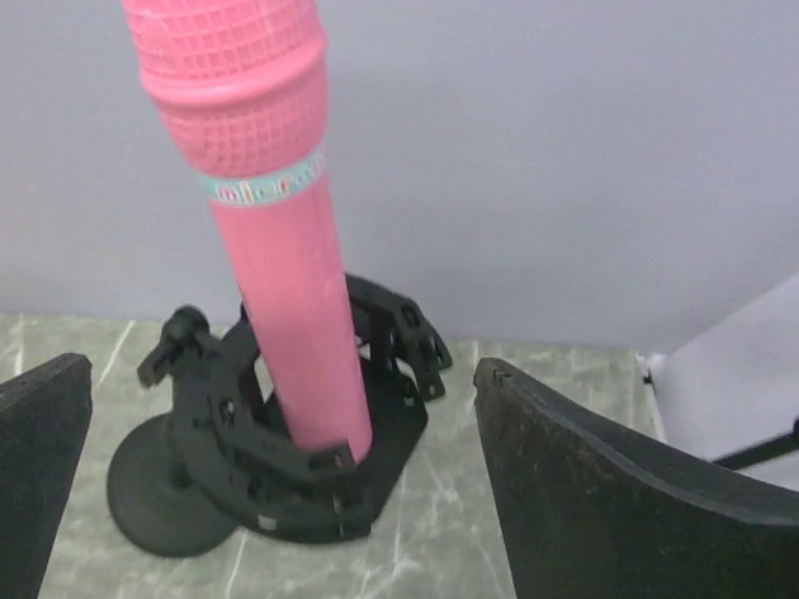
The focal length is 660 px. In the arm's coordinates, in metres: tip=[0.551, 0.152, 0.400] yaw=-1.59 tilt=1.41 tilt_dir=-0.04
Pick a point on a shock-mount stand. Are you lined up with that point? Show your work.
Shock-mount stand: pixel (210, 473)
Spot straight below the gripper: (258, 461)
Offset right in the picture ≈ -0.016 m
Offset up in the picture ≈ 0.000 m
Picture right, in the arm's axes = (cos(yaw), sin(yaw)) = (cos(-1.59), sin(-1.59)) = (-0.019, -1.000)
Picture up, in the arm's axes = (-sin(yaw), cos(yaw)) = (1.000, -0.019)
Move = offset right × picture right + offset up × picture up = -0.016 × (-0.019, -1.000) + 0.000 × (1.000, -0.019) = (0.000, 0.016) m
Goal = tip + move = (0.551, 0.152) + (0.000, 0.016) = (0.551, 0.168) m
Distance to move = √(0.000² + 0.016²) = 0.016 m
Lined up (within 0.02 m)? 0.016 < 0.02, so yes
